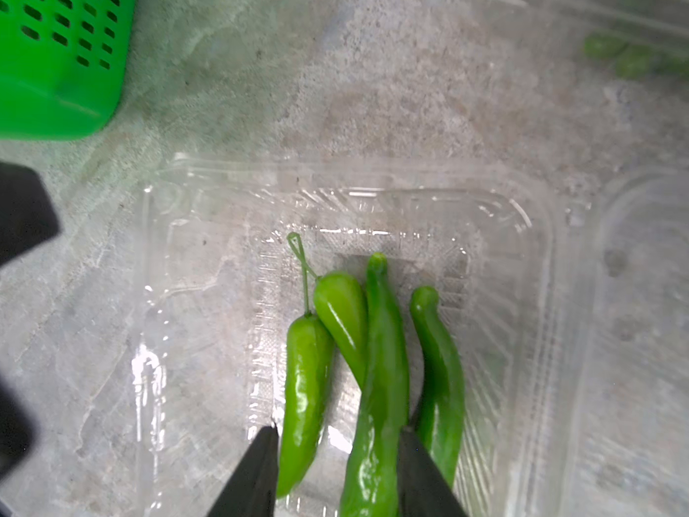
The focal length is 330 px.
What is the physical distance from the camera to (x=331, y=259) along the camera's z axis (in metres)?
0.160

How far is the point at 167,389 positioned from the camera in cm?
19.1

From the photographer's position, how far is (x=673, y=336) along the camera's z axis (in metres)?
0.125

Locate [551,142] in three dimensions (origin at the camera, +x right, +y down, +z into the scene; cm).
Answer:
(8.3, -4.3, 13.3)

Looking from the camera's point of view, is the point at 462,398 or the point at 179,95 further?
the point at 179,95

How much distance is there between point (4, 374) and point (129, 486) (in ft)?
0.400

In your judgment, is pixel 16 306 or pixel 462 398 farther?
pixel 16 306

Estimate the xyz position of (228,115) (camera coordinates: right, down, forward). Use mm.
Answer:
(-61, -69, 172)

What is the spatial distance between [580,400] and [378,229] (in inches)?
4.11

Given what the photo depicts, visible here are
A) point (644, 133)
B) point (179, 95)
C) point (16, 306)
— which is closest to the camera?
point (644, 133)

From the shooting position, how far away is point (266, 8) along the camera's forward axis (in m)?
0.164

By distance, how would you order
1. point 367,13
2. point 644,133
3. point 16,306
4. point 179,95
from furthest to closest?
1. point 16,306
2. point 179,95
3. point 367,13
4. point 644,133

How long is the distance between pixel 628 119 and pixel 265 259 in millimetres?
162

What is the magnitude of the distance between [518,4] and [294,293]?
0.495ft

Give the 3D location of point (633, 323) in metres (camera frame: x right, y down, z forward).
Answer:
(0.111, 0.023, 0.128)

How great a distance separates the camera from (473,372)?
14.4 cm

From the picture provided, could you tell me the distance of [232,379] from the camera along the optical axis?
0.178 metres

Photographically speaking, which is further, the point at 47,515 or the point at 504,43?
the point at 47,515

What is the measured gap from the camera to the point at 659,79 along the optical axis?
0.401 feet

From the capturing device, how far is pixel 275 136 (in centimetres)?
16.5

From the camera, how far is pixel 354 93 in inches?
6.05

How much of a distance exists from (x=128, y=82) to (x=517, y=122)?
20.6 cm

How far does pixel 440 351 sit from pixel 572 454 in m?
0.067
